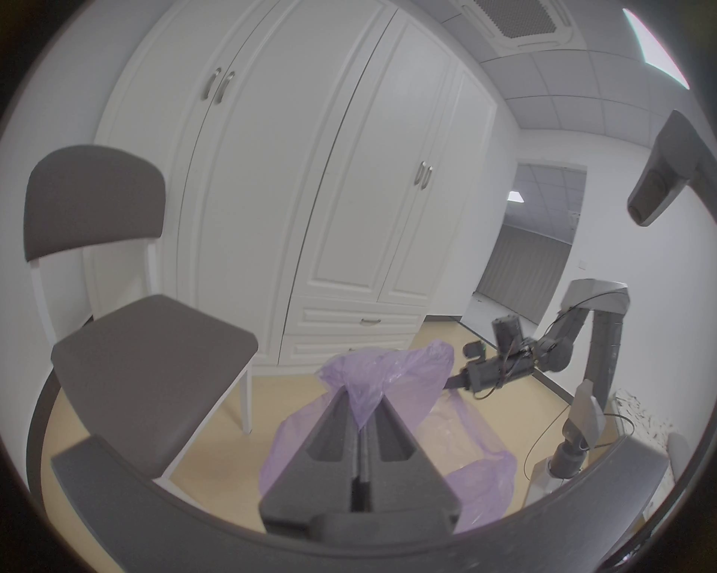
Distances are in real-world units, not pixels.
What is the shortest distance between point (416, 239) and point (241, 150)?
76.1cm

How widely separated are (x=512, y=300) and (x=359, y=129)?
632.9 cm

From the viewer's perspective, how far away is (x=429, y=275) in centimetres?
99.9

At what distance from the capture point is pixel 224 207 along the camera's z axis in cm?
47.4

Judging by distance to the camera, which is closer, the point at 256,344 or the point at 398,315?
the point at 256,344

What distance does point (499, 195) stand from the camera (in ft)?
6.322

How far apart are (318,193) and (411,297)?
2.264 ft

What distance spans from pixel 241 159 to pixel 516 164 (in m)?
3.133

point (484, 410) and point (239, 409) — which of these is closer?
point (239, 409)

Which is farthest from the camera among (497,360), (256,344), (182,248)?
(182,248)

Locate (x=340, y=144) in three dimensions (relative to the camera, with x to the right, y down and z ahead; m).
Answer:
(-0.059, -0.466, 0.544)

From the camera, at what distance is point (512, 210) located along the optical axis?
4203 mm

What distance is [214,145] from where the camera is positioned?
386 mm

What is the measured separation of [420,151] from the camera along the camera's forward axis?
674 millimetres

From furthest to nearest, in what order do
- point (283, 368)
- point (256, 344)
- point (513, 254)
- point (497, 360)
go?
point (513, 254)
point (283, 368)
point (256, 344)
point (497, 360)

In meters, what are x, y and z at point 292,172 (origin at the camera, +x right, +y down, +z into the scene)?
(-0.202, -0.353, 0.522)

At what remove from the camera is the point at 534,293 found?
4.237 m

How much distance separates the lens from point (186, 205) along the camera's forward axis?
416 mm

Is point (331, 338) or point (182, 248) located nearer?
point (182, 248)

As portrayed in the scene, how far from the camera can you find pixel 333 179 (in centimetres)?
58.8

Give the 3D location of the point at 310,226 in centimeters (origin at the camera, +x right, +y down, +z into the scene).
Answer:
(-16.0, -20.4, 62.3)

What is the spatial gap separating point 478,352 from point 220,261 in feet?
2.394

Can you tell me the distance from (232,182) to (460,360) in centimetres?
187.1
